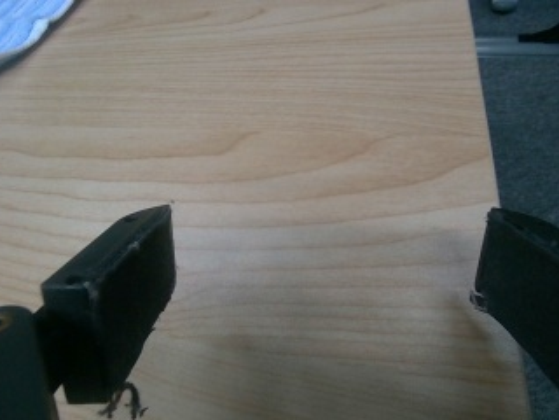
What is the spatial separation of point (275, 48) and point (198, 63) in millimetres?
40

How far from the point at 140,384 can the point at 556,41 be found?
1.359 metres

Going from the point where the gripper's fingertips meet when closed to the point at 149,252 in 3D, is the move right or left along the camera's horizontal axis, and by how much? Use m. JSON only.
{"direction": "left", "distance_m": 0.039}

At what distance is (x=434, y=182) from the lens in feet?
0.439

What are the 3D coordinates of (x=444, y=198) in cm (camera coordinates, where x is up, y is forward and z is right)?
(0.4, 12.9, 5.7)

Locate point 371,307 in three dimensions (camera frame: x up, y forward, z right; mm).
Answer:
(-29, 112, 27)

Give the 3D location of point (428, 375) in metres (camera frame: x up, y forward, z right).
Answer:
(-0.044, 0.099, 0.040)

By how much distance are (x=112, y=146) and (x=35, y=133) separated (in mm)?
45

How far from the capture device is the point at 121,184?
6.12 inches

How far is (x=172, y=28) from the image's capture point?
219mm

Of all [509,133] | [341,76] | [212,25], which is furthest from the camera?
[509,133]

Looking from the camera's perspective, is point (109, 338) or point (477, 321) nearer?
point (109, 338)

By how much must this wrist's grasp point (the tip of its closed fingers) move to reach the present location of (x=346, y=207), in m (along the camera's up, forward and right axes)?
(0.007, 0.021, 0.012)

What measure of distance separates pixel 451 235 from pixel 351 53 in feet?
0.345

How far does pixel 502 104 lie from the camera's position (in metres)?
0.972

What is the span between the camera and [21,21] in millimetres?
253

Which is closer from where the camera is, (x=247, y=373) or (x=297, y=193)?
(x=247, y=373)

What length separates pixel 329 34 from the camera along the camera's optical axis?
0.193m

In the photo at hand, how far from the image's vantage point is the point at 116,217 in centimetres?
14.6

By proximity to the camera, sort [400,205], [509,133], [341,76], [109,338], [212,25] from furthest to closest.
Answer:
1. [509,133]
2. [212,25]
3. [341,76]
4. [400,205]
5. [109,338]

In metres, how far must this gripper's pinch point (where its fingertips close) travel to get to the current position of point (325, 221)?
0.020

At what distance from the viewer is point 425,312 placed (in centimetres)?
10.9

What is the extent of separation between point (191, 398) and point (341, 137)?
106 mm

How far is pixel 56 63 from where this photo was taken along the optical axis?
0.711 feet

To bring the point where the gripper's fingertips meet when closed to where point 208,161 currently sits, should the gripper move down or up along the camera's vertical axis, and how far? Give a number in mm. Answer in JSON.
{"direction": "up", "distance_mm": 26}

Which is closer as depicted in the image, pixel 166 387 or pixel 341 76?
pixel 166 387

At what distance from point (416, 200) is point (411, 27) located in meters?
0.105
